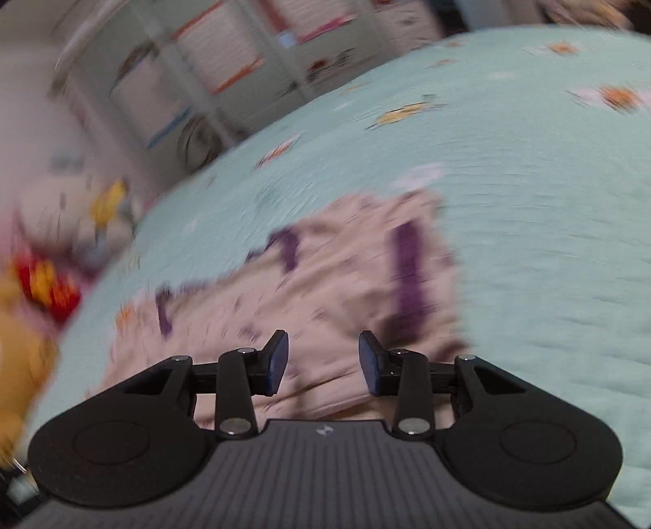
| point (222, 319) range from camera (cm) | 25 |
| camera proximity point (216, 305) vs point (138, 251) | point (216, 305) |
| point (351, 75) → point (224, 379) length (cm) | 222 |
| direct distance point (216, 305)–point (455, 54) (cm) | 92 |
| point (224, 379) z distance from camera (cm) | 8 |
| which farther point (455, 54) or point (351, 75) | point (351, 75) |
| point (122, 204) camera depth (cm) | 101 |
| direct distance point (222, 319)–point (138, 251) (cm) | 69 |
